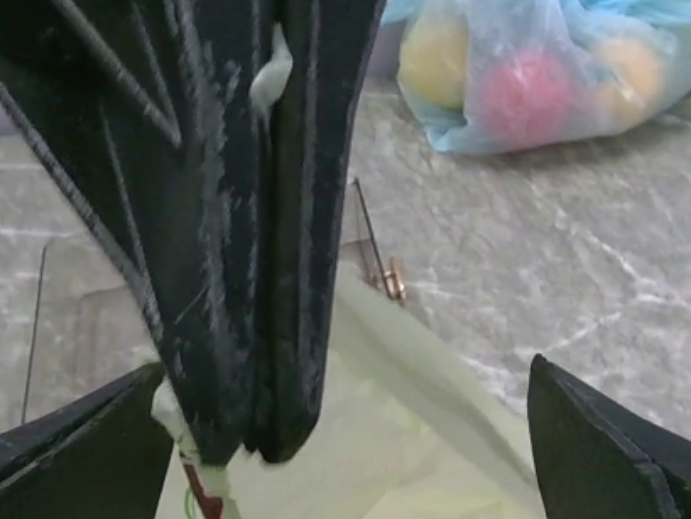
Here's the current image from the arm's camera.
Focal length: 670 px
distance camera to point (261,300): 0.078 m
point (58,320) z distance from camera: 0.505 m
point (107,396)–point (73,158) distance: 0.043 m
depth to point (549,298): 0.482 m
